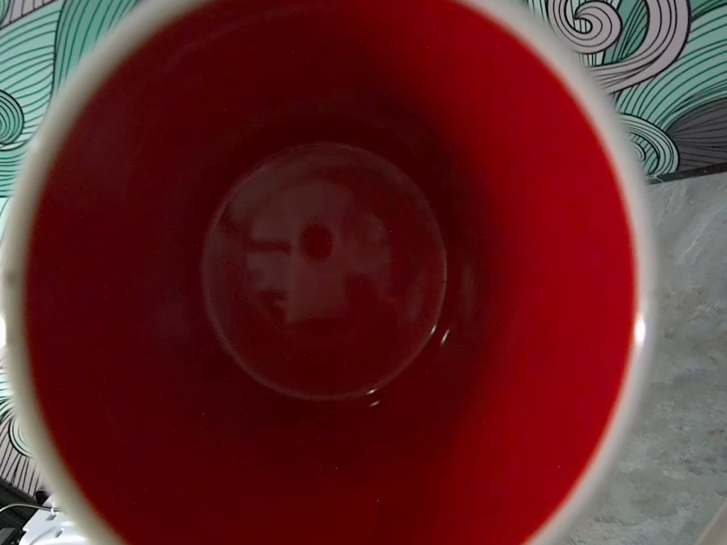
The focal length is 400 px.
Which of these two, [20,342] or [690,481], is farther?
[690,481]

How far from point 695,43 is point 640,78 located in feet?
0.26

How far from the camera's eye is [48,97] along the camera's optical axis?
23.63 inches

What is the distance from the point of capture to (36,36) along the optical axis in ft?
1.95

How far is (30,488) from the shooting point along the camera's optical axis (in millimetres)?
618

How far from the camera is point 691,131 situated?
60.5cm

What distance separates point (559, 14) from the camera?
598 mm

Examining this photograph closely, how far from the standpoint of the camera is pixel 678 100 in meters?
0.58

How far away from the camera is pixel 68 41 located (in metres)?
0.60

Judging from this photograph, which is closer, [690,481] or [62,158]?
[62,158]

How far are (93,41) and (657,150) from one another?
0.88 m

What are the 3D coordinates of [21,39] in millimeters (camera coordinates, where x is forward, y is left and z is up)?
(589, 515, 328)

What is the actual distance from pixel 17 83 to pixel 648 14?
865 millimetres

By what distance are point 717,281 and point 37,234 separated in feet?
1.97

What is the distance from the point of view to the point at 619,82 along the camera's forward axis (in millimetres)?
621

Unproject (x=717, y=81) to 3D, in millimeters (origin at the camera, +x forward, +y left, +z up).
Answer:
(531, -422, 213)

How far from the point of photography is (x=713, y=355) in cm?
42.3

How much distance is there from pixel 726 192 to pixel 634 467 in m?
0.36

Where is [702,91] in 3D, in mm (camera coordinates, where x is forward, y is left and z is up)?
(553, -422, 211)
